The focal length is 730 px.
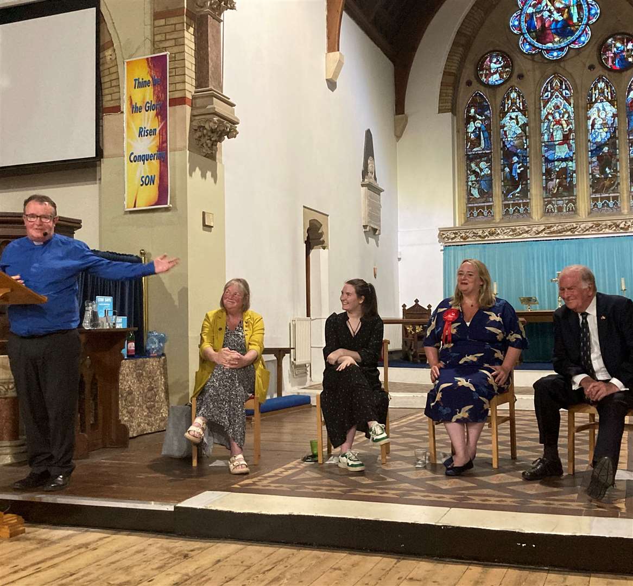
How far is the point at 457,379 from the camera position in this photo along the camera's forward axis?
13.4ft

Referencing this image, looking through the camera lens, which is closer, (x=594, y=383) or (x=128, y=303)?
(x=594, y=383)

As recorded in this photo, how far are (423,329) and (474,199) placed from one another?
11.4 ft

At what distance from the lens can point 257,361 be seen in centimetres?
463

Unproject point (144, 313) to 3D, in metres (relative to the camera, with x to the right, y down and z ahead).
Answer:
(-1.52, 0.18, 6.45)

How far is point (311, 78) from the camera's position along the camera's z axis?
9820mm

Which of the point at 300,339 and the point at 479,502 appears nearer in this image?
the point at 479,502

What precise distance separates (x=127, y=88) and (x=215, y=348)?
3.14m

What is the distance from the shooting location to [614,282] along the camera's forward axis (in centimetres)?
1270

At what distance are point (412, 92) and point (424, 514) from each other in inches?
482

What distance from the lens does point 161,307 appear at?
650 centimetres

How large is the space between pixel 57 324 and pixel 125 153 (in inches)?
123

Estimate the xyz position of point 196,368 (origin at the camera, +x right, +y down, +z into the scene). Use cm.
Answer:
(-108, 68, 657)

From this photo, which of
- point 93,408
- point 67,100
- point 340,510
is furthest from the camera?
point 67,100

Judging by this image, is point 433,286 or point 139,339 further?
point 433,286

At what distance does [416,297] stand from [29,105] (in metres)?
8.68

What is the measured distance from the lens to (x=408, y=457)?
4633 millimetres

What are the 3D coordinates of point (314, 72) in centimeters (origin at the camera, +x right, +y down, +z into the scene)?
(-3, -300, 994)

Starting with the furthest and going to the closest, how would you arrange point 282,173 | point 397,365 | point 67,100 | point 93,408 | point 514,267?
point 514,267 > point 397,365 > point 282,173 > point 67,100 > point 93,408

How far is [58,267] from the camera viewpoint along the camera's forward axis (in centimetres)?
379

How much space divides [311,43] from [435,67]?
15.8 feet

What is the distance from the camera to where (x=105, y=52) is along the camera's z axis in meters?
6.73

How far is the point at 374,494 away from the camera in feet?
11.7
